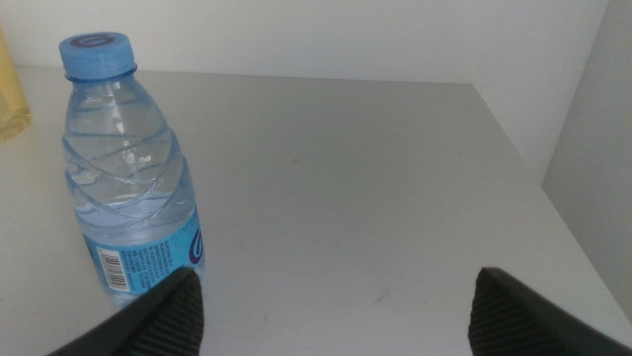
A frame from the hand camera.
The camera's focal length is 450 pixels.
Moving straight along its axis, the tool tip reaches the level of the bottle at [128, 177] after 11.0 cm.
To touch the blue cap at [97, 54], the robot must shift its gripper 10.6 cm left, 5.3 cm up and 10.8 cm forward.
With respect to the fingers, the bottle at [128, 177] is located on the left.
